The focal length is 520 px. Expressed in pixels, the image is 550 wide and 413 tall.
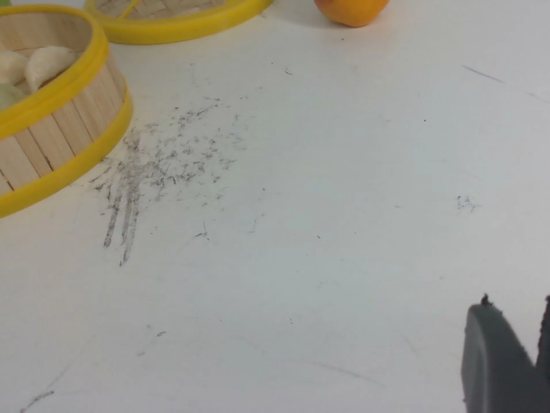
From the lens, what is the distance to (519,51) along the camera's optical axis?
42.1cm

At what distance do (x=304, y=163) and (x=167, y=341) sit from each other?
0.15m

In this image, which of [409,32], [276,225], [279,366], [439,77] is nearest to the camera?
[279,366]

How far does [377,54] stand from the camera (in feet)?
1.50

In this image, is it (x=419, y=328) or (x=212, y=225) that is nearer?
(x=419, y=328)

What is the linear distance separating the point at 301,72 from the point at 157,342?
0.27m

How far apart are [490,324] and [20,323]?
0.28 meters

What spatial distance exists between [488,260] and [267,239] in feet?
0.42

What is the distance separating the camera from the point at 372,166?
1.144 feet

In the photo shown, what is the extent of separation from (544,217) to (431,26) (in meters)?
0.26

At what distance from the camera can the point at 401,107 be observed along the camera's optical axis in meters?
0.39

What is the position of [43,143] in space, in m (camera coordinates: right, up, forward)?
(-0.156, 0.043, 0.368)

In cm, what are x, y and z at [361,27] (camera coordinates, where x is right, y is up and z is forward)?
(8.3, 17.2, 49.9)

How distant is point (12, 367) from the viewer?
28.2cm

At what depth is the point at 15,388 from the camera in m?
0.27

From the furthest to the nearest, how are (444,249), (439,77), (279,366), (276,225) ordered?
(439,77)
(276,225)
(444,249)
(279,366)

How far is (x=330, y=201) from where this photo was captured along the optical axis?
1.086ft

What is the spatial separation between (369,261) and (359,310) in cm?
3.3

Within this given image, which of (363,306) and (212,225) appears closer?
(363,306)

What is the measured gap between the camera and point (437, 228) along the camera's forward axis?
29.8cm

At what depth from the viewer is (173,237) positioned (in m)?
0.33

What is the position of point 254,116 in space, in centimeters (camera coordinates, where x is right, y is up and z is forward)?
(-1.6, 7.2, 41.8)

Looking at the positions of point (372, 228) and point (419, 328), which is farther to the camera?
point (372, 228)
